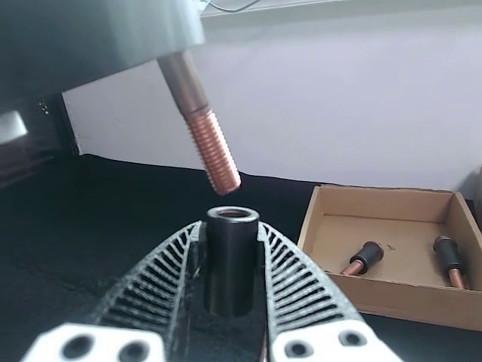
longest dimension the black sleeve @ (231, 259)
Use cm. 4.1
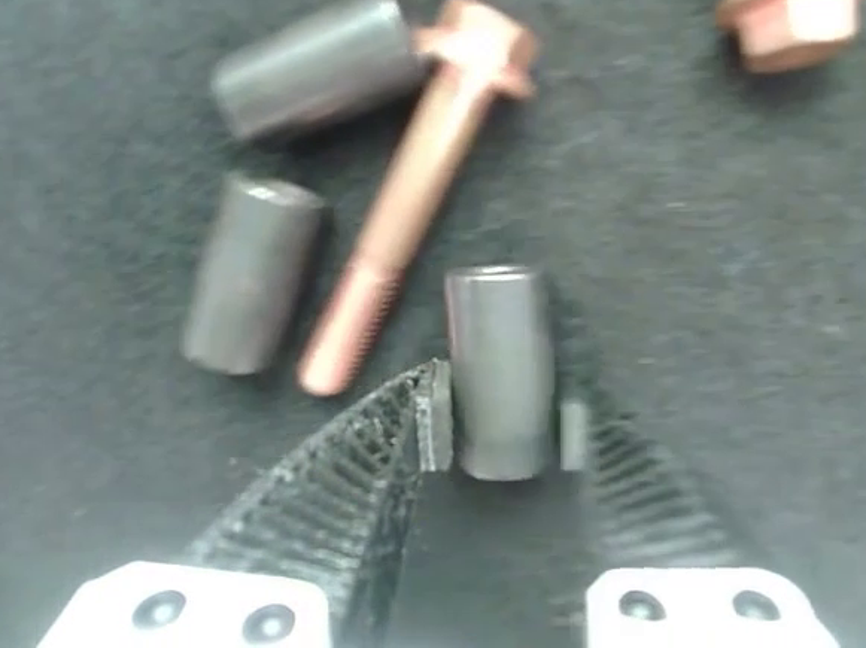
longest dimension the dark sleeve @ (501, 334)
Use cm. 3.8
